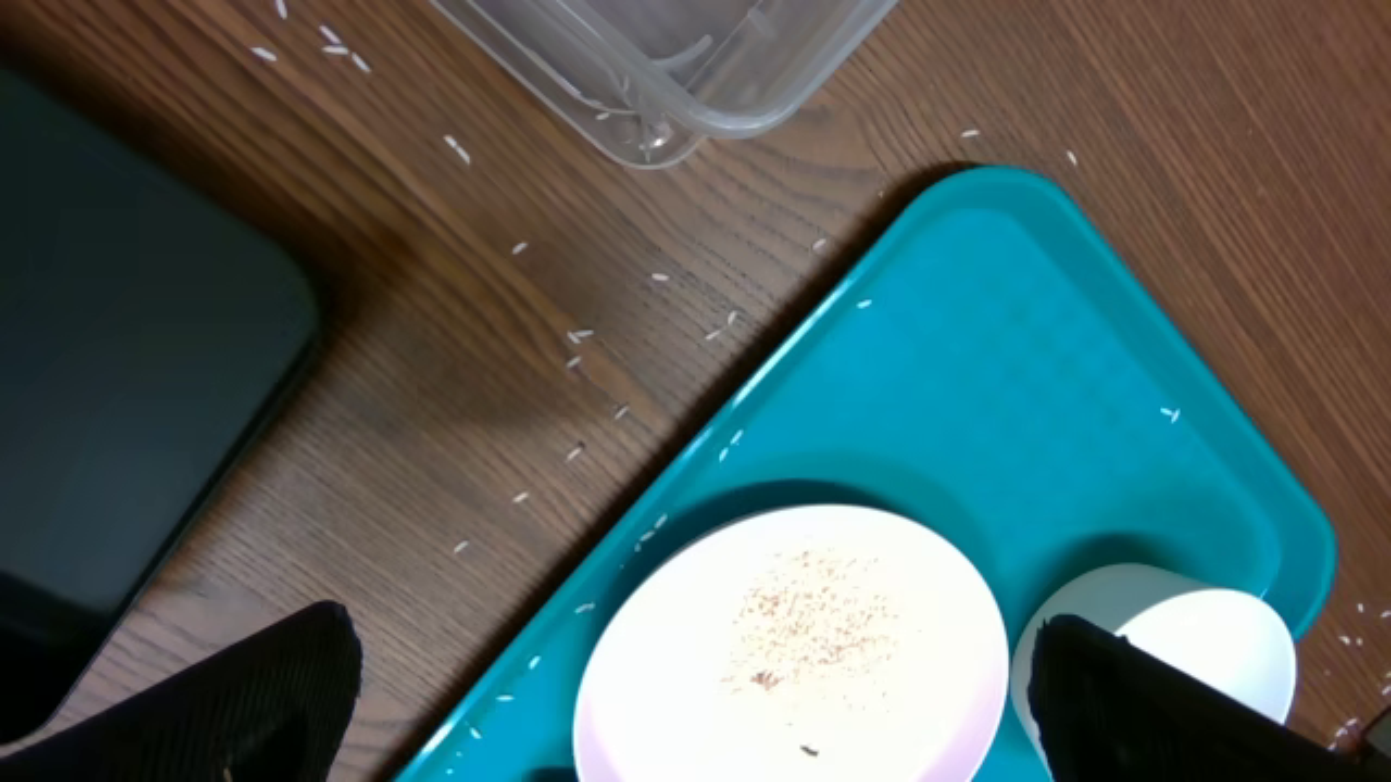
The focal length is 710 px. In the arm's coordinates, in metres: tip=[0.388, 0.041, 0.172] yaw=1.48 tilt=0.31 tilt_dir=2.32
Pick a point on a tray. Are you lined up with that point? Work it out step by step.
Tray: pixel (987, 398)
Where the gripper would land: (594, 379)
Offset right in the picture ≈ 0.164 m
Offset up in the picture ≈ -0.012 m
Picture right, in the arm's axes = (cos(yaw), sin(yaw)) = (cos(1.48), sin(1.48)) = (0.091, 0.996)
Picture up, in the arm's axes = (-sin(yaw), cos(yaw)) = (-0.996, 0.091)
Move = offset right × picture right + offset up × picture up = 0.164 × (0.091, 0.996) + (-0.012) × (-0.996, 0.091) = (0.027, 0.162) m
Goal = tip + move = (0.388, 0.041) + (0.027, 0.162) = (0.415, 0.203) m
Length of the move = √(0.027² + 0.162²) = 0.164 m
Lined up (within 0.02 m)? 0.164 ≥ 0.02, so no
